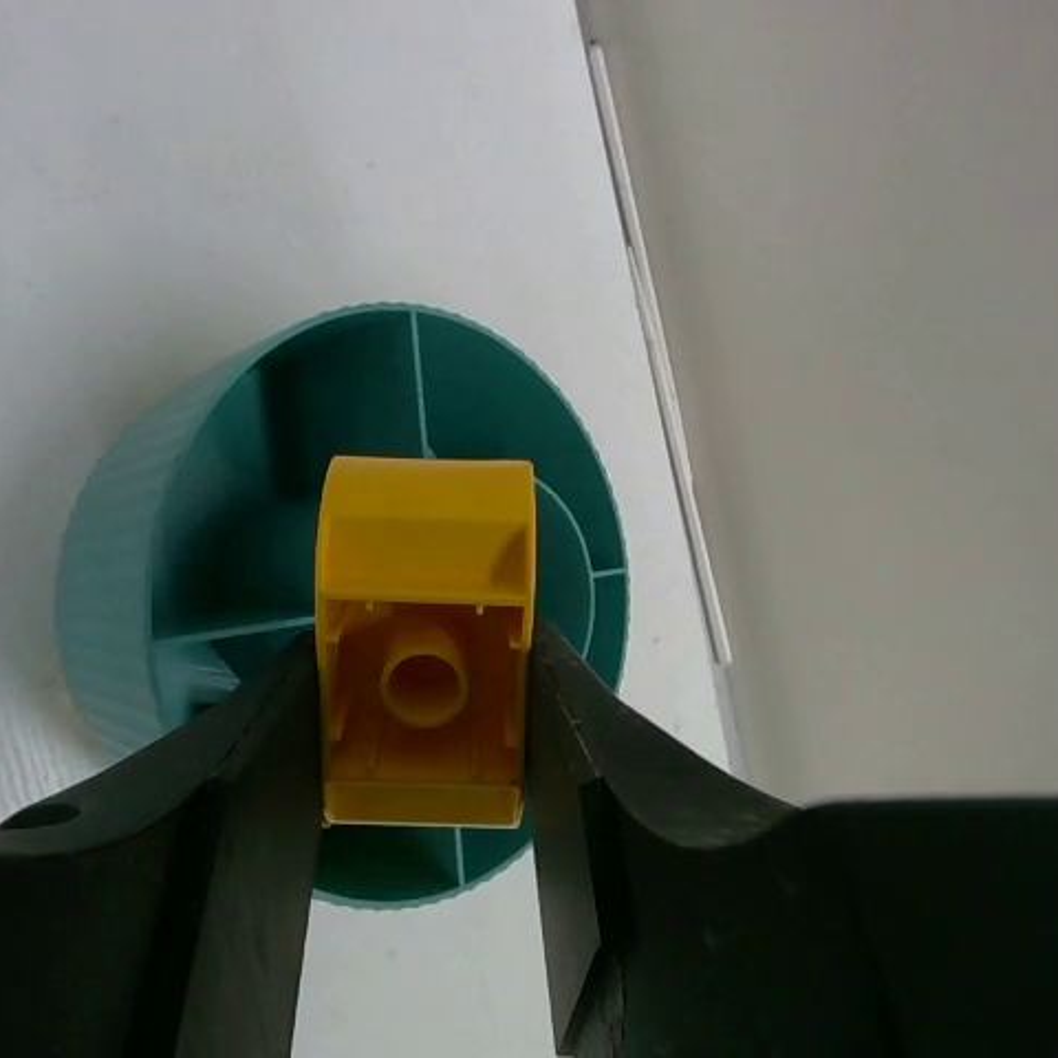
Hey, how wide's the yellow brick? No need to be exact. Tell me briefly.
31 mm wide.
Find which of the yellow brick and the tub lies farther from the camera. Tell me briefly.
The tub.
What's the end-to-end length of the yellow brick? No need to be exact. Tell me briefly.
I'd put the yellow brick at 55 mm.
